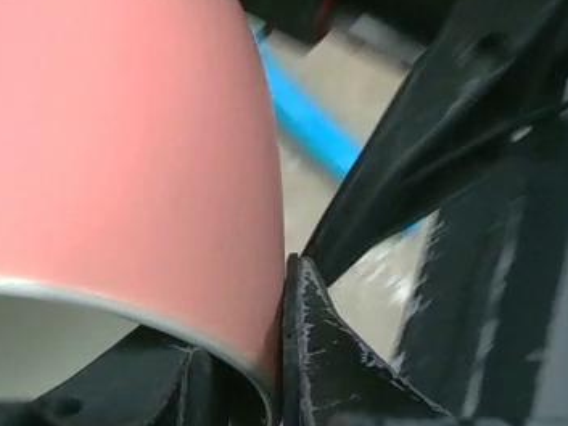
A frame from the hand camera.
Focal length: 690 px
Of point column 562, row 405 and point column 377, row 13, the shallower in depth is point column 377, row 13.
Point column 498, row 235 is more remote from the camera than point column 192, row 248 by 47.1 cm.
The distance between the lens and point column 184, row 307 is 9.2 cm.
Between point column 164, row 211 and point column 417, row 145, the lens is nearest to point column 164, row 211.
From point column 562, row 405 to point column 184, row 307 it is 51.6 cm.
